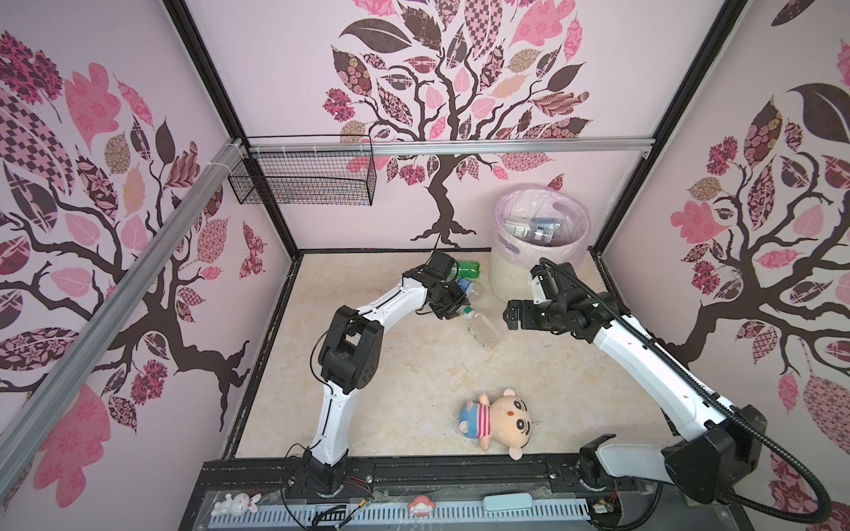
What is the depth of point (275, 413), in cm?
85.8
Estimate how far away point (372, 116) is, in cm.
88.6
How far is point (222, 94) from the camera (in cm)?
80.9
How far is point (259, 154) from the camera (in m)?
0.93
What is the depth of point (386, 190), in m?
1.09
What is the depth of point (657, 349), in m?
0.48
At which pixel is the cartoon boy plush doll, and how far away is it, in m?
(505, 421), 0.763 m
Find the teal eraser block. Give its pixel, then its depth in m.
(523, 499), 0.693 m
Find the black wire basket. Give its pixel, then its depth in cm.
(336, 170), 96.7 cm
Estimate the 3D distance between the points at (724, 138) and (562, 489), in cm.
89.4
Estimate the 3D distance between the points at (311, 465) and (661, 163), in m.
1.22
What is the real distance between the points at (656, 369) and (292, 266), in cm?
118.9
